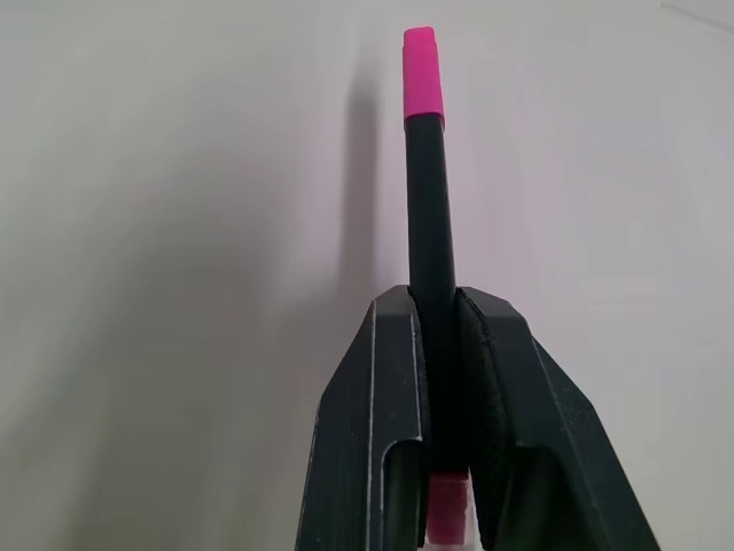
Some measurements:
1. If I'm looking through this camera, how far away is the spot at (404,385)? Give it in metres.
Somewhere near 0.063 m.
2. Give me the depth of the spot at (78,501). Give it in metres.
I'd estimate 0.108 m.
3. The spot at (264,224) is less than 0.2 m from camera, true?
Yes
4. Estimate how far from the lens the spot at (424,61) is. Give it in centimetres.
11.3 cm from the camera.
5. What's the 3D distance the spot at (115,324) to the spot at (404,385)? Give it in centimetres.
Looks like 10.1 cm.
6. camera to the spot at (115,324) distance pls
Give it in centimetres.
I'd estimate 12.9 cm.
